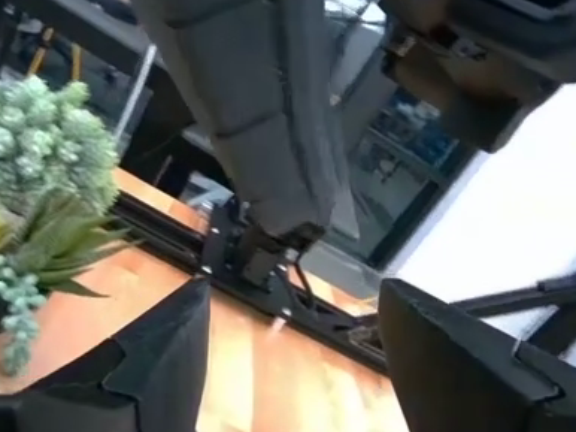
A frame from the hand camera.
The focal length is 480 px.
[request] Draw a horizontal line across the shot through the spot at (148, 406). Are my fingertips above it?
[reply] yes
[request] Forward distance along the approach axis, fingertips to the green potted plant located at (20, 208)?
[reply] 242 mm
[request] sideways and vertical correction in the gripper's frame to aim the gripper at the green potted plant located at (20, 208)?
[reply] 174 mm to the left, 64 mm down
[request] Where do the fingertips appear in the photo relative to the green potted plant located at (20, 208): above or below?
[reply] below
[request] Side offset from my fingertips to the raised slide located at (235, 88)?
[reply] 11 mm to the left
